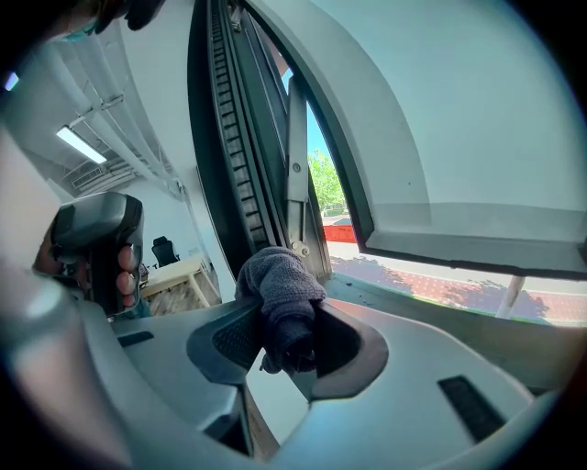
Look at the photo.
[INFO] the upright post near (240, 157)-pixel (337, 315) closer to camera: Pixel (337, 315).
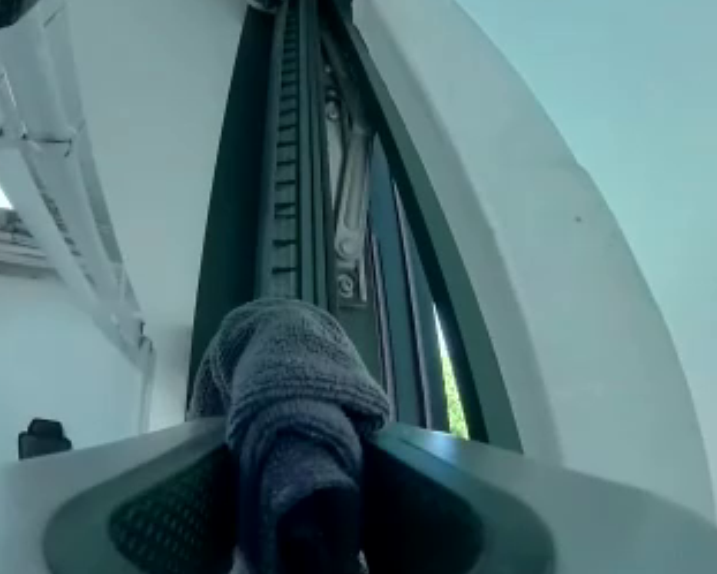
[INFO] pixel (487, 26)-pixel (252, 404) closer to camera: Pixel (252, 404).
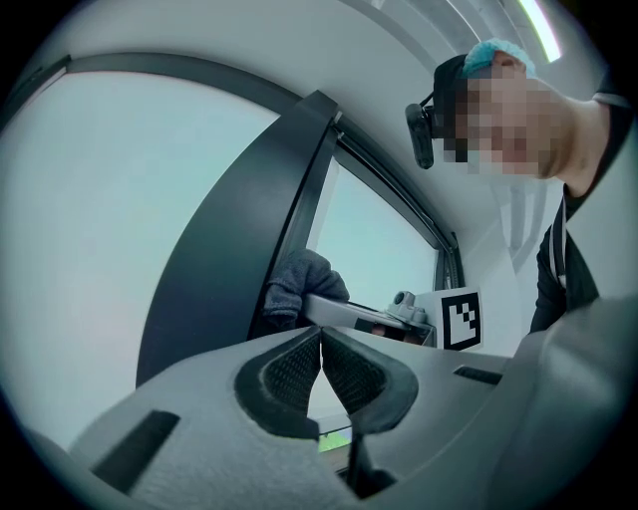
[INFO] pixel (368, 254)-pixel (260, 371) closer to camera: Pixel (260, 371).
